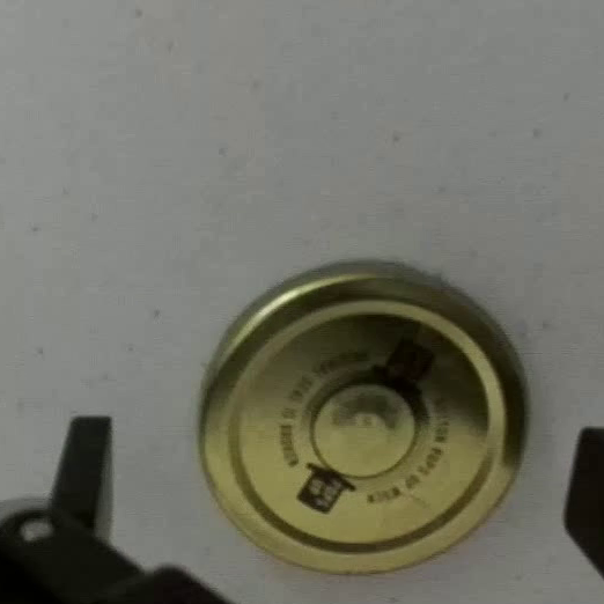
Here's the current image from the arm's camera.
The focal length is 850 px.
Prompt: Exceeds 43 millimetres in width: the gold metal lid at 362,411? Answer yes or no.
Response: Yes

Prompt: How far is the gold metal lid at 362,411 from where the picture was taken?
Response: About 166 millimetres from the camera.

